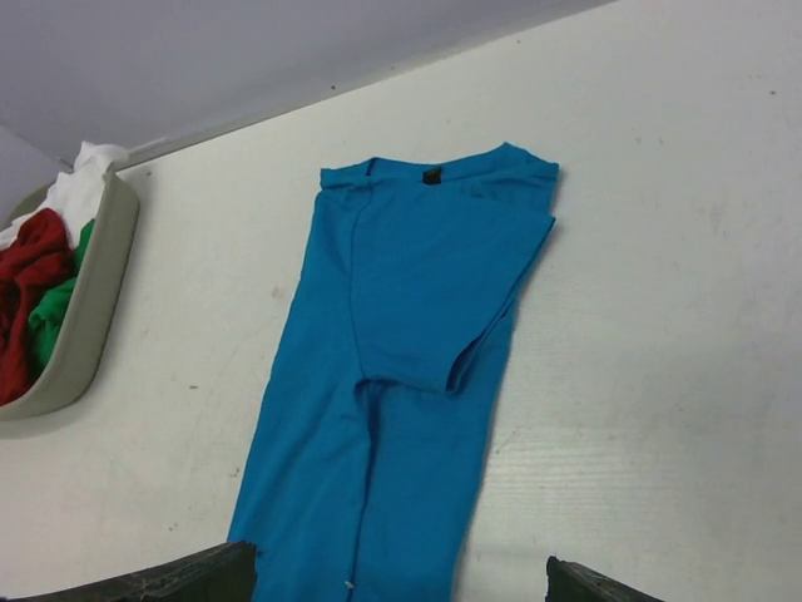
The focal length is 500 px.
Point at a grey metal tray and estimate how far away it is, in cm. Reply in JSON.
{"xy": [70, 369], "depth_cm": 50.8}
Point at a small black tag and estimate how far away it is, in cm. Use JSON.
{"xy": [430, 176], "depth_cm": 41.9}
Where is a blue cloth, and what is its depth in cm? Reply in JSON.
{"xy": [364, 477], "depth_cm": 35.8}
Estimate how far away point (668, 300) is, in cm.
30.7
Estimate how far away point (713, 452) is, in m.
0.274
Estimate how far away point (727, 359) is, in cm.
28.4
